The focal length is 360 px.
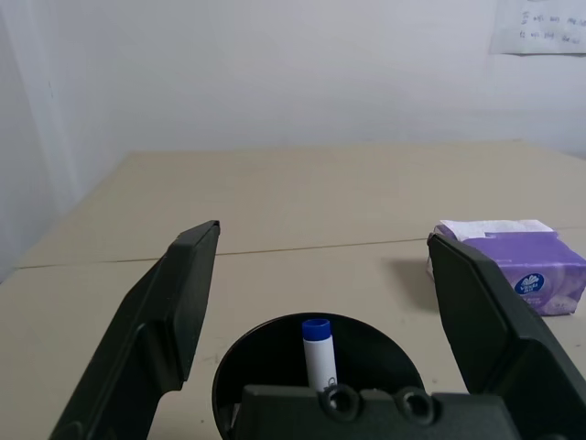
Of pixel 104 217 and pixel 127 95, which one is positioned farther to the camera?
pixel 127 95

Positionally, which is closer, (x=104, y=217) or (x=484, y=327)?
(x=484, y=327)

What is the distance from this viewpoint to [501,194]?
26.86 inches

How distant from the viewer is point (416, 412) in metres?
0.06

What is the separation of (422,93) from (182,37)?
74.9 cm

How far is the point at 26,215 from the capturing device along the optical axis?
1.06 meters

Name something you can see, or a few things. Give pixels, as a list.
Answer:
- cup (265,362)
- blue cap (317,329)

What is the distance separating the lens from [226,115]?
1.09m

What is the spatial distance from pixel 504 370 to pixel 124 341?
8.3 centimetres

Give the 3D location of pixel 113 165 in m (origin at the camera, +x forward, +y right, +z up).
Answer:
(1.096, -0.548, 0.172)

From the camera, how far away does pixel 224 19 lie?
994 mm

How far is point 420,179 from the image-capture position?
76.5 centimetres

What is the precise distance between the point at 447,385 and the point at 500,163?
0.76 m

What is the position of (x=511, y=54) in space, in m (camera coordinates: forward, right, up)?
(1.164, 0.712, 0.545)

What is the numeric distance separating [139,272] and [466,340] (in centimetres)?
41.4

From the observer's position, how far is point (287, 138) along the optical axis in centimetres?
114.4

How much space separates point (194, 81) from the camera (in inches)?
41.05

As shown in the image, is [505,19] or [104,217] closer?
[104,217]
